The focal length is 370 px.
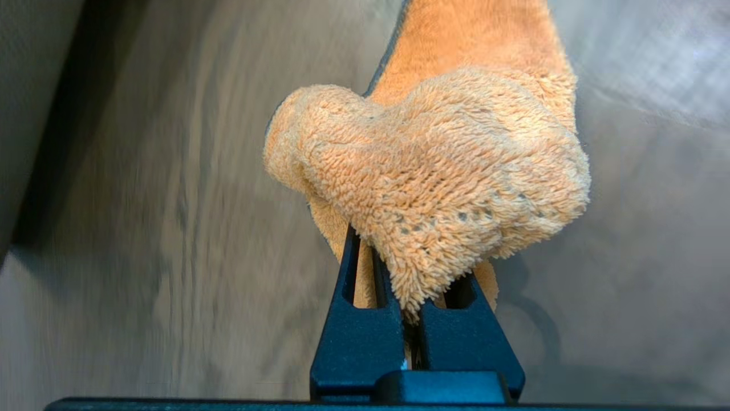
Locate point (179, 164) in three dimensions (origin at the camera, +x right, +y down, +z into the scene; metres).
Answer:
(-0.133, -0.031, 0.259)

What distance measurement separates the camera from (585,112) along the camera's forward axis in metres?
0.152

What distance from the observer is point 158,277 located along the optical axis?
292mm

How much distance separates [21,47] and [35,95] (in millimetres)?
40

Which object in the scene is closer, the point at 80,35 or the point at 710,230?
the point at 710,230

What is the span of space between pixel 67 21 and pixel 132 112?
6.4cm

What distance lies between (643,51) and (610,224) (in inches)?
2.72

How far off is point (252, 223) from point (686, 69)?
226mm

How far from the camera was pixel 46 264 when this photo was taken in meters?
0.379

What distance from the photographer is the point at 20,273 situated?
412 mm

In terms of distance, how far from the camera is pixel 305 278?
0.221m

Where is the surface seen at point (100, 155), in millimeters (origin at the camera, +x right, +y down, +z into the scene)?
(-219, -43, 299)

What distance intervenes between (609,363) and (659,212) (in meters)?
0.071

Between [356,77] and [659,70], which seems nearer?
[659,70]

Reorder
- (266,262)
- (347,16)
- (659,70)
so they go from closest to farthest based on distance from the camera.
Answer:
(659,70)
(347,16)
(266,262)

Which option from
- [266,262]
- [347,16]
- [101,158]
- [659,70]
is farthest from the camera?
[101,158]

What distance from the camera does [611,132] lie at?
0.148 metres

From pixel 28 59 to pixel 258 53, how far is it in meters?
0.144

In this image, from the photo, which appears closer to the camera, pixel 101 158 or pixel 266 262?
pixel 266 262

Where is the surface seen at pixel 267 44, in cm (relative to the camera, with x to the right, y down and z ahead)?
(-5.8, -9.4, 21.1)

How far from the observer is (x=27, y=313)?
1.385 feet

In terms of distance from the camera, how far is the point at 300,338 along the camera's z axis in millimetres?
227

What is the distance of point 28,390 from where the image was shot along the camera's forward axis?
1.513ft
